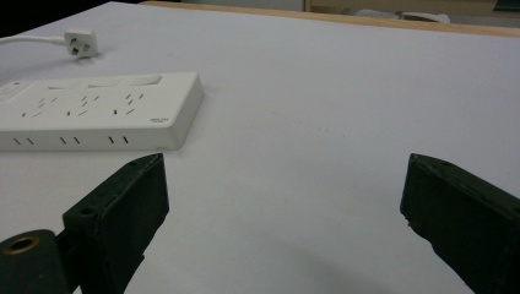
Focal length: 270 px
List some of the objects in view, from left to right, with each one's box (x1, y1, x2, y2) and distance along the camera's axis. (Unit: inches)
- white power strip: [0, 72, 205, 151]; 8.4 in
- white power plug: [0, 28, 98, 58]; 14.2 in

